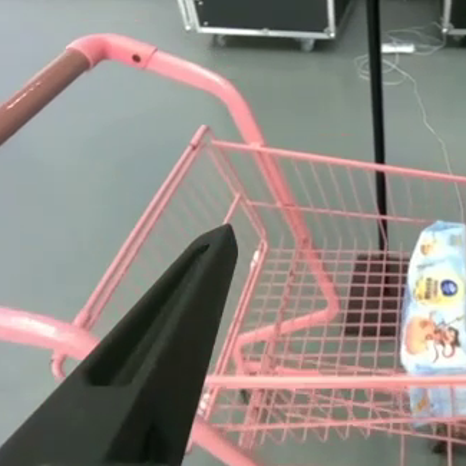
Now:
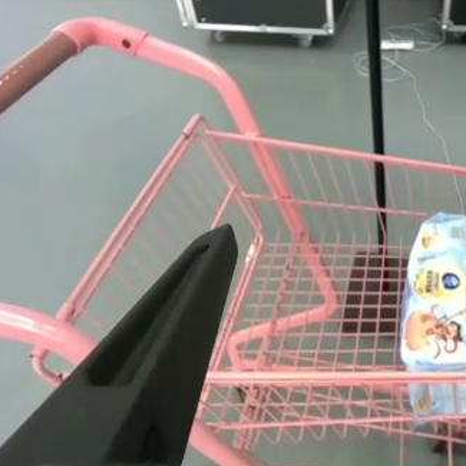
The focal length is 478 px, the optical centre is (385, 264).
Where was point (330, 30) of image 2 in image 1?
[331, 34]
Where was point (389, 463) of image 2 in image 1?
[390, 464]
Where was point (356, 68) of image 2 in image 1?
[357, 72]
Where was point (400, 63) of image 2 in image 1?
[401, 67]
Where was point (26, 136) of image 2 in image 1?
[31, 140]
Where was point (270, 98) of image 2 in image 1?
[272, 101]
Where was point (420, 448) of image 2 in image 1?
[421, 448]
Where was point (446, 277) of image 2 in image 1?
[444, 284]
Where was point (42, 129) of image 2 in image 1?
[47, 133]
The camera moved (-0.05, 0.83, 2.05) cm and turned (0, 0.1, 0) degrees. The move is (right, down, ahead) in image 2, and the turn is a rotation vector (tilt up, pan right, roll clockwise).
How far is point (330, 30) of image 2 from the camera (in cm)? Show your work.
Same point in image 1: (331, 34)
Lens distortion: small
With the camera's turn undone = (331, 34) rotated by (0, -0.1, 0) degrees = (330, 34)
Disparity in y = 34 - 30 = 4 px, too small to triangulate
Estimated depth ≈ 227.8 cm
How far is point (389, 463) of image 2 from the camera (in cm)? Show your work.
Same point in image 1: (390, 464)
Lens distortion: small
With the camera's turn undone = (390, 464) rotated by (0, -0.1, 0) degrees = (389, 464)
Disparity in y = 464 - 463 = 1 px, too small to triangulate
Estimated depth ≈ 98.8 cm
